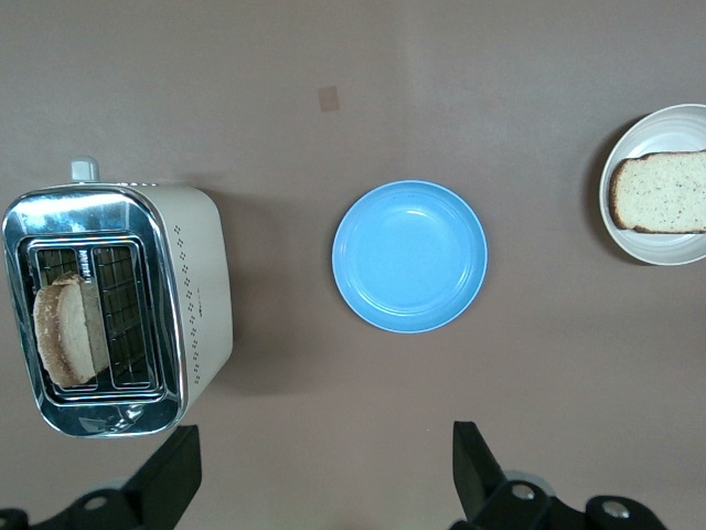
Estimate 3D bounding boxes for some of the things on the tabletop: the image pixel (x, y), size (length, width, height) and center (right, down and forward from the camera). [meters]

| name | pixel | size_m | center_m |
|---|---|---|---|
| blue plate | [409, 256] | [0.197, 0.193, 0.018] | [0.075, -0.009, 0.566] |

